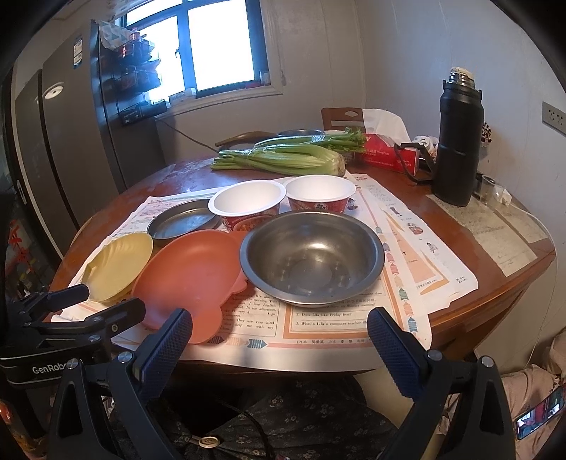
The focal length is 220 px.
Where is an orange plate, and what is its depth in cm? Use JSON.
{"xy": [191, 276], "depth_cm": 25.2}
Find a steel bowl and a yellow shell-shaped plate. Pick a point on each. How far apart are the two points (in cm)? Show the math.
Steel bowl: pixel (311, 257), depth ~ 26.5 cm
Yellow shell-shaped plate: pixel (117, 267), depth ~ 28.0 cm
Offset across the image ~ 30.6 cm
Depth offset = 28.0 - 26.5 = 1.5 cm
Distance = sqrt(offset across the image**2 + depth offset**2) = sqrt(30.6**2 + 1.5**2) = 30.6 cm
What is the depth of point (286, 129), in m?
1.387
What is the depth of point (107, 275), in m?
0.265
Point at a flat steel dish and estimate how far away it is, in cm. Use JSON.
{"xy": [186, 221], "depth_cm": 37.3}
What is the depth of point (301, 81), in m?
1.179
